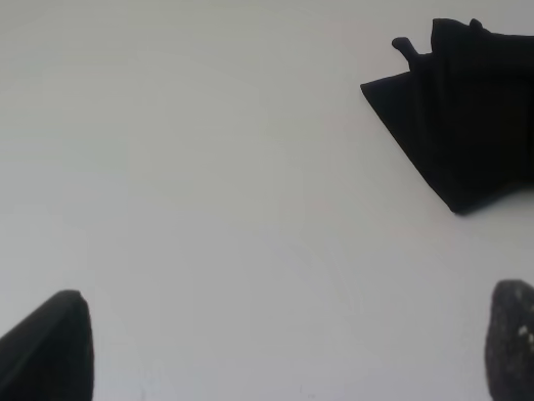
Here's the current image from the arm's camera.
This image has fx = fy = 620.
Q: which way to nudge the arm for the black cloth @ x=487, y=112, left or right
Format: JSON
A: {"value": "right"}
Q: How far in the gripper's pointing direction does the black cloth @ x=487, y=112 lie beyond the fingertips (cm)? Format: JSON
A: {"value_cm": 34.0}
